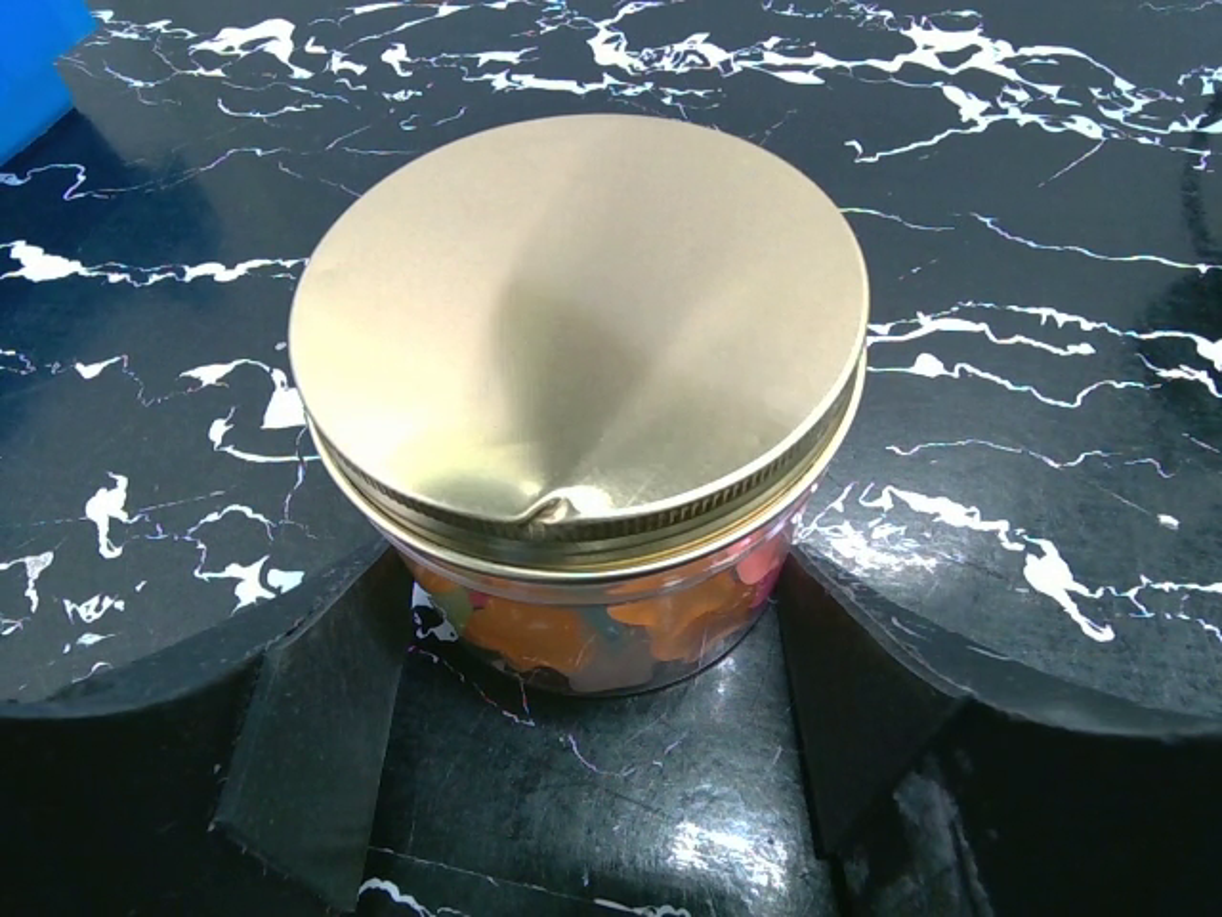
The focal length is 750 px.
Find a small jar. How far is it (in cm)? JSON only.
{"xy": [579, 335], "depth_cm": 9.9}
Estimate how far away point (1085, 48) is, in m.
0.25
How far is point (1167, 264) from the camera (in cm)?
19.4
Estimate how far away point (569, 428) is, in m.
0.09
